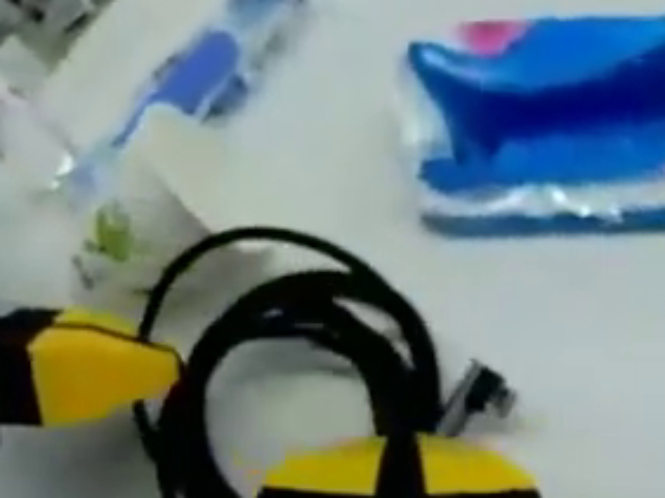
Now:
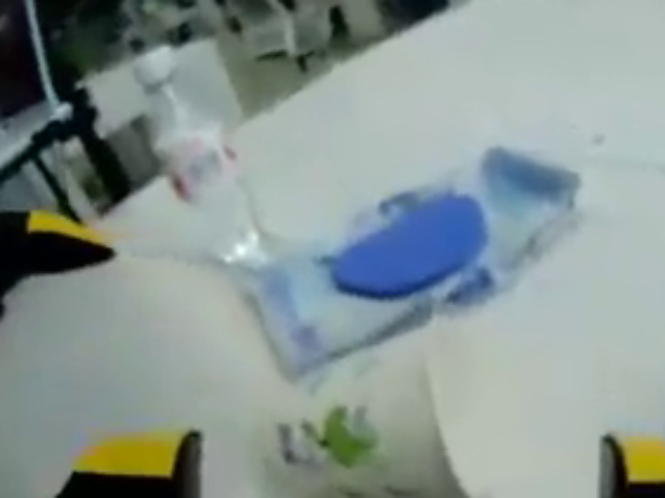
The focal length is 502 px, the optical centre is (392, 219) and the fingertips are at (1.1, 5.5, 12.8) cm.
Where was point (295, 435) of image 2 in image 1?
[84, 258]
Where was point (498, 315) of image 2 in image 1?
[257, 108]
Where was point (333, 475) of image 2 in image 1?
[118, 277]
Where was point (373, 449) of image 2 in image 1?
[130, 230]
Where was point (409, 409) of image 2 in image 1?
[143, 179]
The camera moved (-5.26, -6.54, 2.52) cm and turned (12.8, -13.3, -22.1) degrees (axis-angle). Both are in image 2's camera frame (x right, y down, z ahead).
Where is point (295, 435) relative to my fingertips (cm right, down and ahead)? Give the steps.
In image 1: (84, 258)
Lens distortion: too large to triangulate
Depth ≈ 17.4 cm
Right of the camera ≈ -3.7 cm
Down from the camera ≈ 8.1 cm
From the fingertips = (right, down, depth) - fingertips = (-3.7, 8.1, 17.4) - (1.1, 5.5, 12.8) = (-4.8, 2.6, 4.6) cm
Would closing now pinch that exact spot? no
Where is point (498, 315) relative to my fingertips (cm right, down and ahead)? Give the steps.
In image 1: (257, 108)
Lens distortion: too large to triangulate
Depth ≈ 26.5 cm
Right of the camera ≈ 5.8 cm
Down from the camera ≈ 5.2 cm
From the fingertips = (right, down, depth) - fingertips = (5.8, 5.2, 26.5) - (1.1, 5.5, 12.8) = (4.7, -0.3, 13.7) cm
Would closing now pinch that exact spot? no
